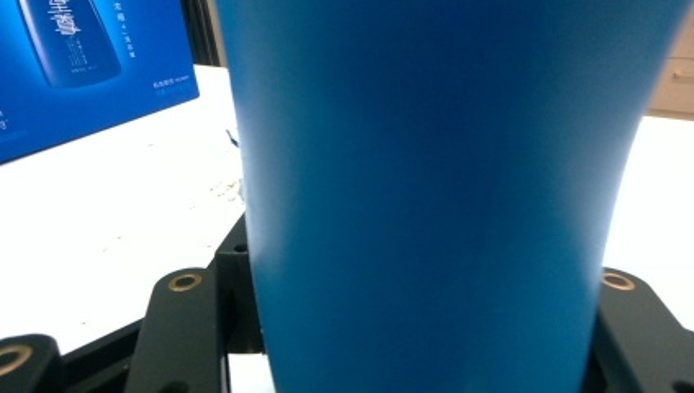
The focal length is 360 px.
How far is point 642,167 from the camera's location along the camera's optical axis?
253 mm

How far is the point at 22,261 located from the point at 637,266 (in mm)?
317

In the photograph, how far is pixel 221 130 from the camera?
1.144 ft

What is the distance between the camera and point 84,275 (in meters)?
0.179

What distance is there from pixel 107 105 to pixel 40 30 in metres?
0.078

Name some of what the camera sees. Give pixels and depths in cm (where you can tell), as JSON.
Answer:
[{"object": "blue bottle", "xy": [441, 197]}, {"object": "box", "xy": [90, 66], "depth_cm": 33.5}]

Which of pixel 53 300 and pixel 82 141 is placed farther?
pixel 82 141

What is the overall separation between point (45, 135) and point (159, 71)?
0.429ft

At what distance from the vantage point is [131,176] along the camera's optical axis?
27.3 cm

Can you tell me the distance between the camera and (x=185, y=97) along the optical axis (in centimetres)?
43.2

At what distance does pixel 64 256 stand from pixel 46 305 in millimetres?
38

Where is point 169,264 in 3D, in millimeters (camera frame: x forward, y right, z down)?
(184, -92, 36)

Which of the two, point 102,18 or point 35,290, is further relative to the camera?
point 102,18

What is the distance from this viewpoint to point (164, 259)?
187 mm

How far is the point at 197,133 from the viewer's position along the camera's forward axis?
34.5 cm

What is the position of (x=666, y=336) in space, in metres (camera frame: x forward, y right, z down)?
(0.062, 0.056, 0.025)

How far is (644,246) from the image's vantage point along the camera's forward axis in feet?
0.598

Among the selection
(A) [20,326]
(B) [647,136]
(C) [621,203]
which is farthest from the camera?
(B) [647,136]
